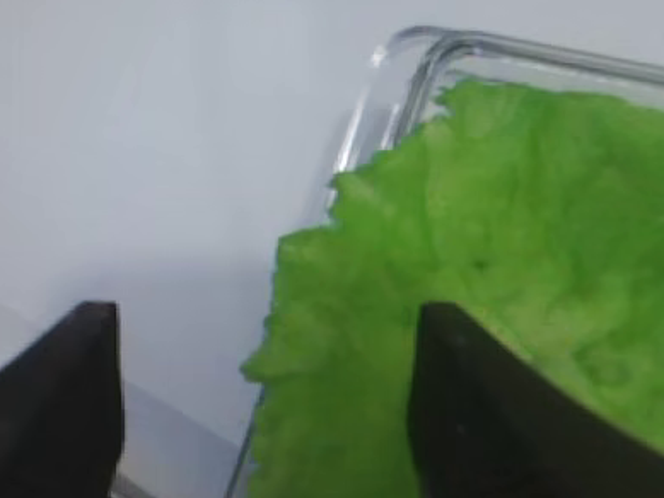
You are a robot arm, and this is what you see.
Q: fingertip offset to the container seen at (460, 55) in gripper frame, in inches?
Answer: right 1.5, then up 1.3, then forward 2.1
